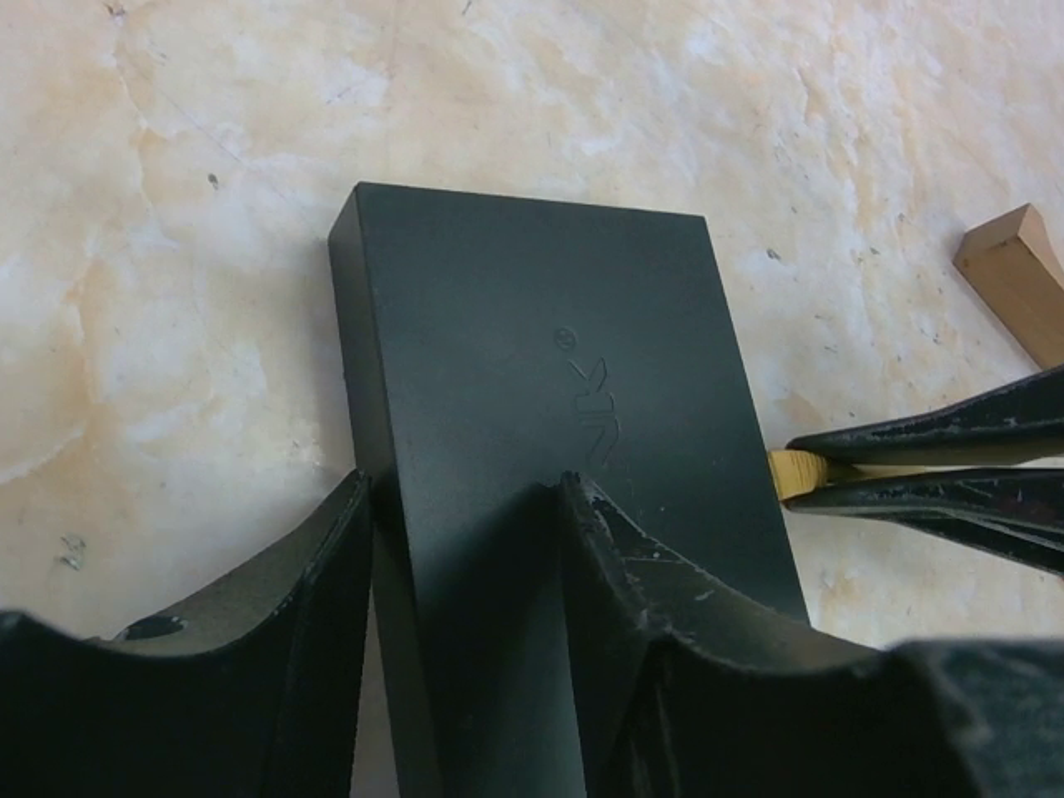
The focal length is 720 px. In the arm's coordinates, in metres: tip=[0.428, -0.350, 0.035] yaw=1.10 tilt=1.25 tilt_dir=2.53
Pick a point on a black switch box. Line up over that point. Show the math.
Black switch box: pixel (539, 344)
Spot straight below the gripper: (470, 492)
Error right in the picture ≈ 0.015 m
Error up in the picture ≈ 0.033 m
Picture right, in the arm's axes = (cos(yaw), sin(yaw)) = (cos(1.10), sin(1.10)) = (0.454, 0.891)
Picture up, in the arm's axes = (-sin(yaw), cos(yaw)) = (-0.891, 0.454)
Move = error right · picture right + error up · picture up = 0.015 · (0.454, 0.891) + 0.033 · (-0.891, 0.454) = (-0.023, 0.028) m
New position = tip + move = (0.428, -0.350) + (-0.023, 0.028) = (0.405, -0.322) m
Length of the move = √((-0.023)² + 0.028²) = 0.036 m
Lined up already (within 0.02 m)? 0.036 ≥ 0.02, so no
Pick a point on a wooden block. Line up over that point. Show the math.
Wooden block: pixel (1004, 258)
Spot straight below the gripper: (470, 492)
Error right in the picture ≈ 0.230 m
Error up in the picture ≈ 0.115 m
Picture right, in the arm's axes = (cos(yaw), sin(yaw)) = (cos(1.10), sin(1.10)) = (0.454, 0.891)
Picture up, in the arm's axes = (-sin(yaw), cos(yaw)) = (-0.891, 0.454)
Move = error right · picture right + error up · picture up = 0.230 · (0.454, 0.891) + 0.115 · (-0.891, 0.454) = (0.002, 0.257) m
New position = tip + move = (0.428, -0.350) + (0.002, 0.257) = (0.430, -0.093) m
Length of the move = √(0.002² + 0.257²) = 0.257 m
Lined up already (within 0.02 m)? 0.257 ≥ 0.02, so no
